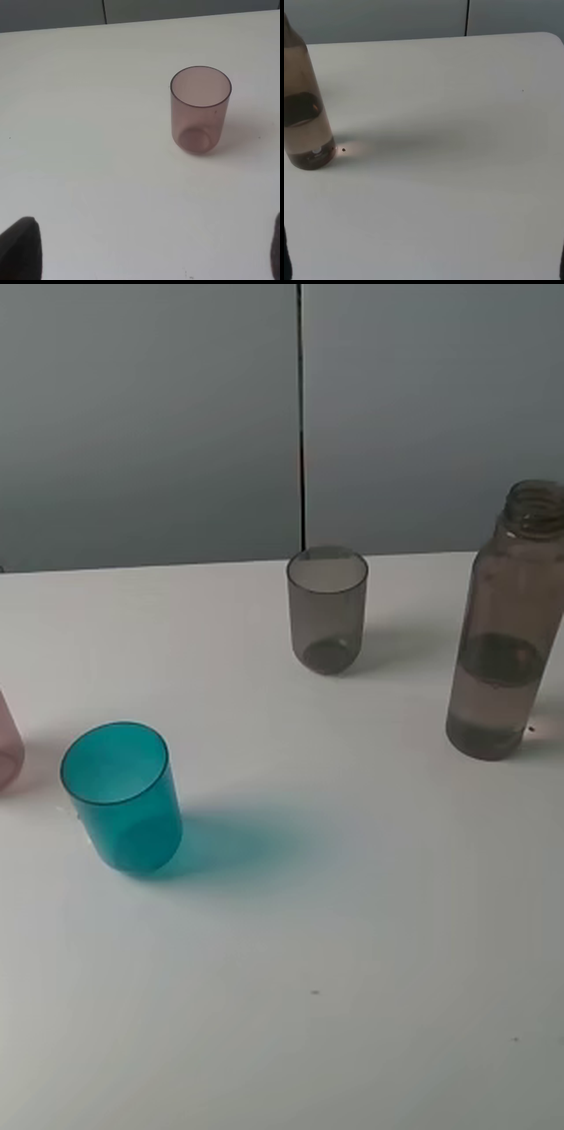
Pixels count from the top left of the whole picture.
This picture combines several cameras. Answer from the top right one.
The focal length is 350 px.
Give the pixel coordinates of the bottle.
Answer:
[286,94]

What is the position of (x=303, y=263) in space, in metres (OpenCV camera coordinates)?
(-0.130, 0.133, 0.380)

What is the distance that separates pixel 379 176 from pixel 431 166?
69 millimetres

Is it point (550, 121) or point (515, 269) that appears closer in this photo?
point (515, 269)

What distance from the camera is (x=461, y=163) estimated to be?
472 millimetres

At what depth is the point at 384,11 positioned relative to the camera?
747mm

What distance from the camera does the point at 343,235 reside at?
0.40 m

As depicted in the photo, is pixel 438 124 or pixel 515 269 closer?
pixel 515 269

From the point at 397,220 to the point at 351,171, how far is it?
99 mm

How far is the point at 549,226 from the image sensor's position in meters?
0.41

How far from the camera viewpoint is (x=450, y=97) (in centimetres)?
56.6

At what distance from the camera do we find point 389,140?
50.3 centimetres

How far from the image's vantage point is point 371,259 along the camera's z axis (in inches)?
15.07

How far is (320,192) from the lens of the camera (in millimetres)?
444

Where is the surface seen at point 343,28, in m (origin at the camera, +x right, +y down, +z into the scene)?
(-0.174, -0.243, 0.773)

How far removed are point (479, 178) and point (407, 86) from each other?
21.6cm

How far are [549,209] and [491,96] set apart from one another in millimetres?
208
